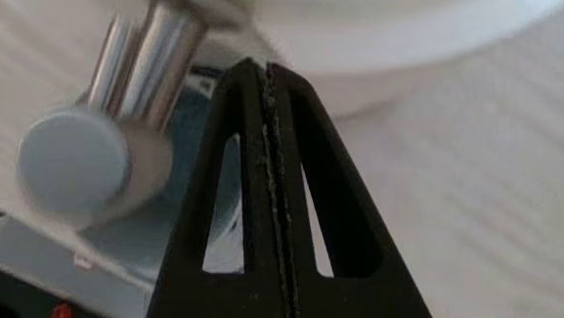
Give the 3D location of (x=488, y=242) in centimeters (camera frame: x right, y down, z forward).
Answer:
(11.3, 4.6, 37.3)

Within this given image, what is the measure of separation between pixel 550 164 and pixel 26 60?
1.030 feet

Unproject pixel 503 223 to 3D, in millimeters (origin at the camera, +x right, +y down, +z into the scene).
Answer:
(122, 35, 372)

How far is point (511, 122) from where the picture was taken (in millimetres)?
372

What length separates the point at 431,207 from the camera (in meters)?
0.376

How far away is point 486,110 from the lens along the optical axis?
373mm

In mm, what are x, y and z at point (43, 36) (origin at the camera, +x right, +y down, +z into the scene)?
(-150, -76, 375)

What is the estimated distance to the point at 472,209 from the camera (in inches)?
14.71

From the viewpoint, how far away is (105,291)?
89.8 cm

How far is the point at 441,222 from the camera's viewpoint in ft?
1.231

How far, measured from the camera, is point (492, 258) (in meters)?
0.373

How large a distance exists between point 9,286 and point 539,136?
799 millimetres

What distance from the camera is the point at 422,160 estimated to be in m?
0.376

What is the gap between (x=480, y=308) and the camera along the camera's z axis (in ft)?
1.226
